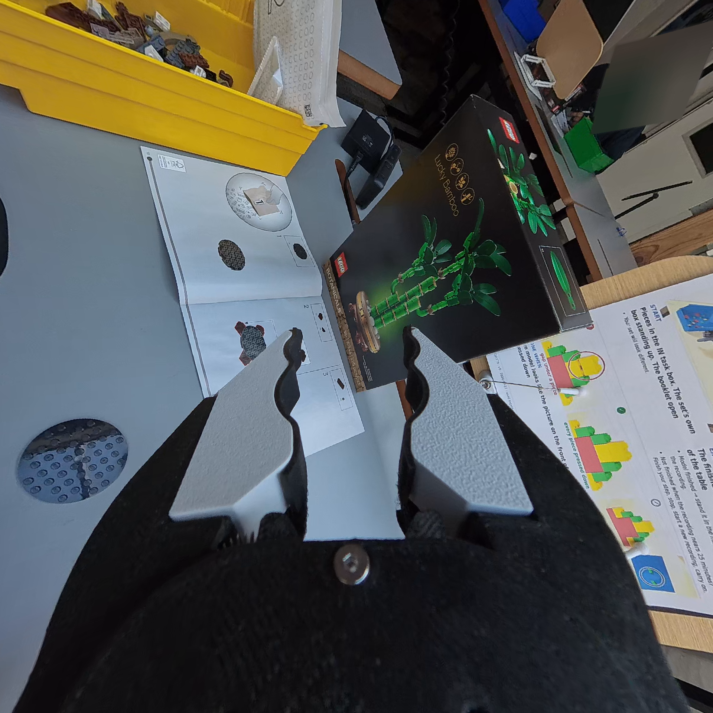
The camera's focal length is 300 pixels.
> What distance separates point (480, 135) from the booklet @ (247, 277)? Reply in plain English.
The estimated distance from the booklet @ (247, 277) to point (480, 135) is 26.8 cm.
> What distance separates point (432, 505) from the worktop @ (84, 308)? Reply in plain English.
The estimated distance from the worktop @ (84, 308) to point (432, 505) is 34.0 cm.
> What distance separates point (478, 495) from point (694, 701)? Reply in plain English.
The estimated distance from point (694, 701) to point (478, 495) is 261.1 cm.
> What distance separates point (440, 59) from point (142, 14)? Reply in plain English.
The estimated distance from point (142, 14) to point (440, 59) is 210.6 cm.
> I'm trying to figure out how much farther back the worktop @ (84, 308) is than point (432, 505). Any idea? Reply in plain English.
In this image, the worktop @ (84, 308) is behind point (432, 505) by roughly 20.1 cm.
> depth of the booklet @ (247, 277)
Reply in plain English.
Looking through the camera, the booklet @ (247, 277) is about 35.4 cm away.
